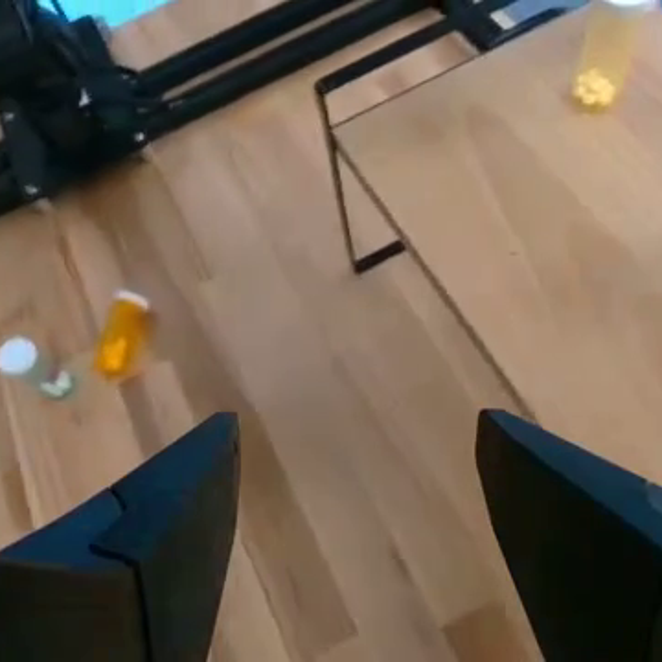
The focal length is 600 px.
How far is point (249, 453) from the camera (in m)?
0.409
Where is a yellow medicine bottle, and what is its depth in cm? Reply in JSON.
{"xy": [600, 54], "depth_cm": 28.2}
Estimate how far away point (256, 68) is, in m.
0.555
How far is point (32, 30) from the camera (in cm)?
44.4
